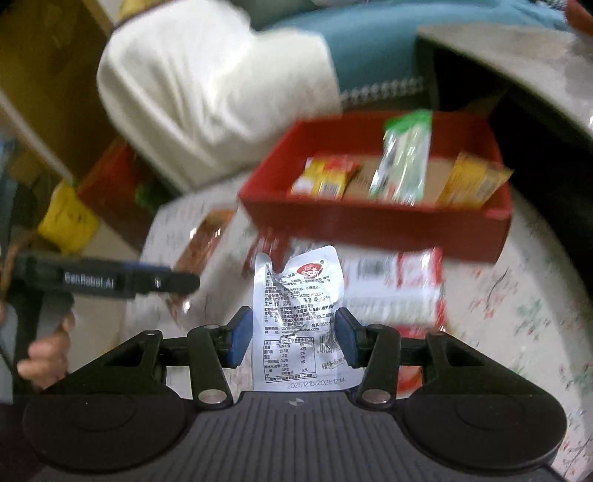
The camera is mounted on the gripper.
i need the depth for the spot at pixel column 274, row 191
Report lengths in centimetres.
36.5
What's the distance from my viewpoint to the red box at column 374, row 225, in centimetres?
25.4
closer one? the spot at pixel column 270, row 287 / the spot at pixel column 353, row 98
spot at pixel column 270, row 287
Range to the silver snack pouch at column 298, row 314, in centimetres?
13.8
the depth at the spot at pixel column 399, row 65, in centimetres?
33.6
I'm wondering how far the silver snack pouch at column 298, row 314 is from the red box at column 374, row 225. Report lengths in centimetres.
14.8
